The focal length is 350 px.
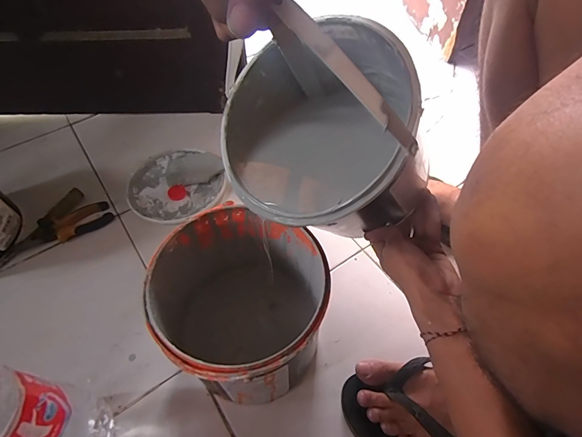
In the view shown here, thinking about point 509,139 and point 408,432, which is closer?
point 509,139

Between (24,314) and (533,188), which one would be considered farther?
(24,314)

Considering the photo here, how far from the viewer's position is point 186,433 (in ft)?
1.39

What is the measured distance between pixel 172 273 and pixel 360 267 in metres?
0.28

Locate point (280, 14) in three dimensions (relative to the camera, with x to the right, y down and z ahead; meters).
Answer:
(-0.006, -0.114, 0.198)

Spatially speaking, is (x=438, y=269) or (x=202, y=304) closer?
(x=438, y=269)

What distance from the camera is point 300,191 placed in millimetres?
356

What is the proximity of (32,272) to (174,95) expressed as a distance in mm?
416

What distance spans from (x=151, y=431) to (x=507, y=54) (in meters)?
0.55

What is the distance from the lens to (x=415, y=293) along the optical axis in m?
0.34

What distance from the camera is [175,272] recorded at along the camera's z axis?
0.47 meters

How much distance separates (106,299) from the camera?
529 millimetres

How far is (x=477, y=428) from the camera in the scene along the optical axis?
26.9 cm

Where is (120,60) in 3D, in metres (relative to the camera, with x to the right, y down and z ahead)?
(-0.320, -0.297, 0.664)

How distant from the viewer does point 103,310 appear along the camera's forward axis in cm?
51.9

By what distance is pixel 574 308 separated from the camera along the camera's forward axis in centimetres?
11.2

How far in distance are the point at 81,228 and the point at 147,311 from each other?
0.34m

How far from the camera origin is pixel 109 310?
51.8cm

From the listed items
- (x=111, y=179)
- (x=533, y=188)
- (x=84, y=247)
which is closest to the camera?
(x=533, y=188)

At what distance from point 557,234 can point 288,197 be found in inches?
10.42

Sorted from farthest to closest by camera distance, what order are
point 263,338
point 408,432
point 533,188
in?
point 263,338 → point 408,432 → point 533,188

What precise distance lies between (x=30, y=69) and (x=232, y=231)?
1.938 ft

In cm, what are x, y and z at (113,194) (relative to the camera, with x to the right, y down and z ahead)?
(-31.8, -4.2, 63.2)
